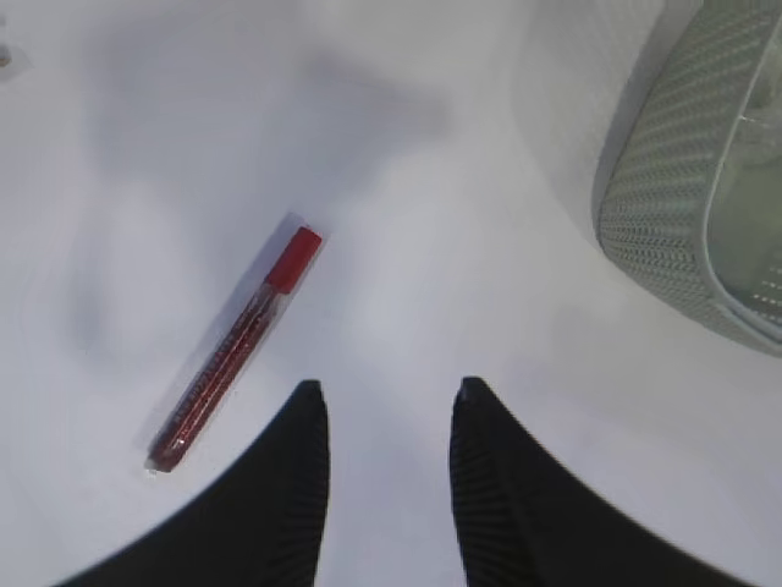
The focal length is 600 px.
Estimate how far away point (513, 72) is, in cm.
33.0
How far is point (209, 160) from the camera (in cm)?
28.4
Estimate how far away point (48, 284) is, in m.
0.265
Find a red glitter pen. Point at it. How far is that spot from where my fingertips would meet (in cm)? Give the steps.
Where the fingertips would meet: pixel (388, 396), depth ≈ 12.1 cm
Red glitter pen: pixel (226, 361), depth ≈ 28.0 cm
Ahead = object depth - fingertip depth = 28.0 - 12.1 = 15.9 cm
Right of the fingertips ≈ -7.7 cm
Down from the fingertips ≈ 1.7 cm
Straight-line distance = sqrt(ahead^2 + right^2 + down^2) = sqrt(15.9^2 + (-7.7)^2 + 1.7^2) = 17.7 cm
